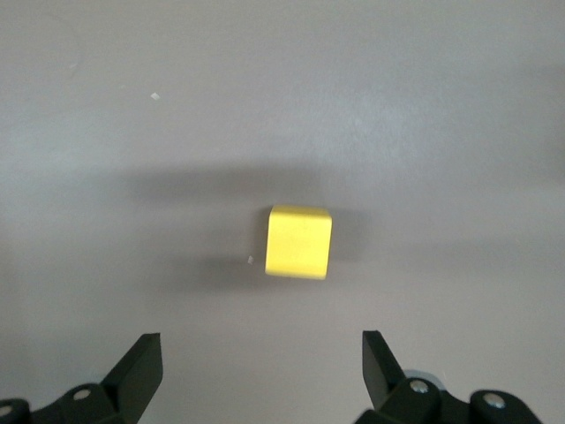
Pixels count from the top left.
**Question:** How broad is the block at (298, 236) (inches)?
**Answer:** I'd estimate 2.0 in.

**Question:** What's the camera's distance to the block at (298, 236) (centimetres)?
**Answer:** The camera is 27.9 cm from the block at (298, 236).

